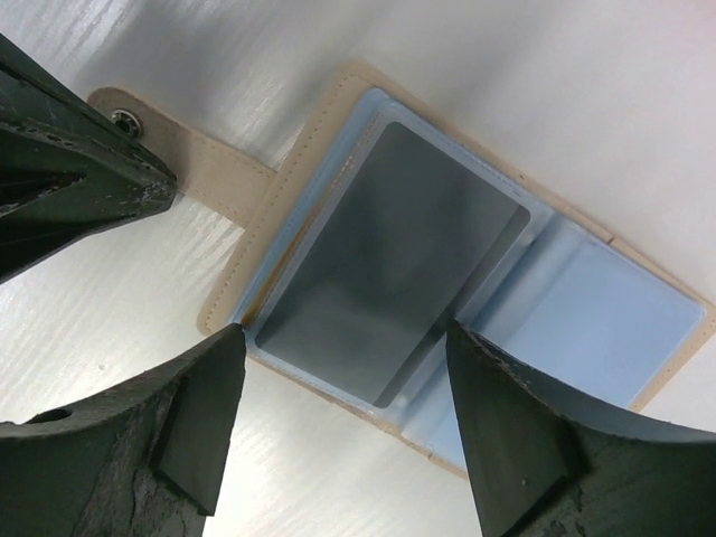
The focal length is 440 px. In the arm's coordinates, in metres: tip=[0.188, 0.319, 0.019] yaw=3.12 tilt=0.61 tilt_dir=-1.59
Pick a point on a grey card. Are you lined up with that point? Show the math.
Grey card: at (380, 258)
Where the gripper would land if lowered straight down: (347, 328)
Offset right in the image ≈ 0.011 m
Offset up in the image ≈ 0.024 m
Image right, in the arm's axes = (cos(yaw), sin(yaw)) = (cos(3.12), sin(3.12)) = (-1.000, 0.022)
Image up, in the arm's axes = (-sin(yaw), cos(yaw)) = (-0.022, -1.000)
Move = offset right * image right + offset up * image up = 0.011 * (-1.000, 0.022) + 0.024 * (-0.022, -1.000) = (-0.012, -0.024) m
New position = tip + move = (0.188, 0.319) + (-0.012, -0.024) = (0.176, 0.295) m
Distance to move = sqrt((-0.012)^2 + (-0.024)^2) = 0.027 m
Lined up (within 0.02 m)? 0.027 >= 0.02, so no
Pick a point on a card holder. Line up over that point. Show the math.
Card holder: at (604, 323)
Where the gripper would land if lowered straight down: (347, 328)
Offset right in the image ≈ 0.092 m
Offset up in the image ≈ 0.000 m
Image right, in the arm's axes = (cos(yaw), sin(yaw)) = (cos(3.12), sin(3.12)) = (-1.000, 0.022)
Image up, in the arm's axes = (-sin(yaw), cos(yaw)) = (-0.022, -1.000)
Move = offset right * image right + offset up * image up = 0.092 * (-1.000, 0.022) + 0.000 * (-0.022, -1.000) = (-0.092, 0.002) m
New position = tip + move = (0.188, 0.319) + (-0.092, 0.002) = (0.096, 0.321) m
Distance to move = sqrt((-0.092)^2 + 0.002^2) = 0.092 m
Lined up before moving (within 0.02 m)? 0.092 >= 0.02, so no
